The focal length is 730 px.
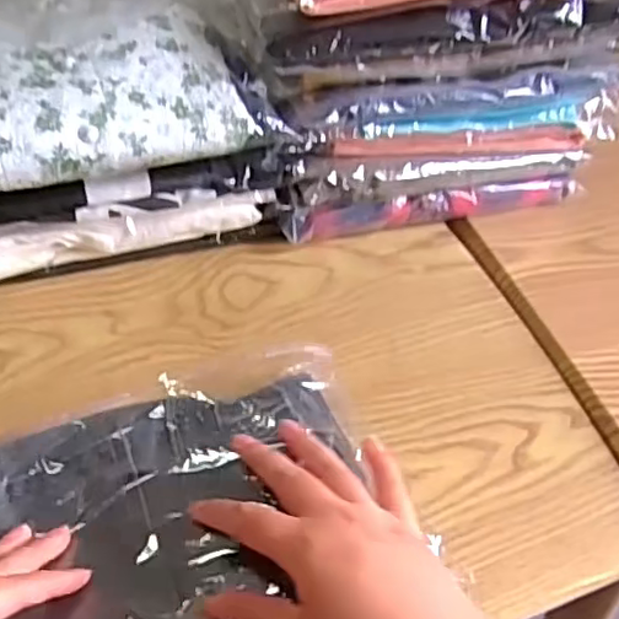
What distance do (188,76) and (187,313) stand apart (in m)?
0.163

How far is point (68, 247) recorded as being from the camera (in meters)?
0.526

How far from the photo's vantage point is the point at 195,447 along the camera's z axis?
16.01 inches

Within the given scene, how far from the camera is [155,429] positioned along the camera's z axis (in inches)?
16.19

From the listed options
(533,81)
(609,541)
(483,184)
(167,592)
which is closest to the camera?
(167,592)

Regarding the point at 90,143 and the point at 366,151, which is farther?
the point at 366,151

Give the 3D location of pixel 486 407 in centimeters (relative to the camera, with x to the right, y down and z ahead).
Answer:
(12.0, 6.7, 50.0)

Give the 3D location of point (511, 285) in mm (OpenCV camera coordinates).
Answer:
(159, -18, 584)

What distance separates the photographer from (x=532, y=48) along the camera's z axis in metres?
0.560

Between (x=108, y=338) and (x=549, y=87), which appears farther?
(x=549, y=87)

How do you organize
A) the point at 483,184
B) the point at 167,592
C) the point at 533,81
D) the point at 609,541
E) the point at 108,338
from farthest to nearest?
the point at 483,184 > the point at 533,81 > the point at 108,338 > the point at 609,541 > the point at 167,592

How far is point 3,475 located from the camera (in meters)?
0.390

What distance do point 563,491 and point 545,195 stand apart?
0.950 ft

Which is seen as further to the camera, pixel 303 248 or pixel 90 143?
pixel 303 248

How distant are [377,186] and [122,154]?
20.6 cm

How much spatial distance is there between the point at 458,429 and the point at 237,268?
0.676 feet

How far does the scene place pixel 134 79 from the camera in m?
0.479

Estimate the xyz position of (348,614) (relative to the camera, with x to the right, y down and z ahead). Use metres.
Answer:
(0.016, 0.131, 0.309)

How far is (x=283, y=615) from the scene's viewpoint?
326 mm

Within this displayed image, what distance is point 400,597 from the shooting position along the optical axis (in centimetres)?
30.4

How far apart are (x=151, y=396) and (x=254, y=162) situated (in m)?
0.205

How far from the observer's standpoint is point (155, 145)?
0.470 meters
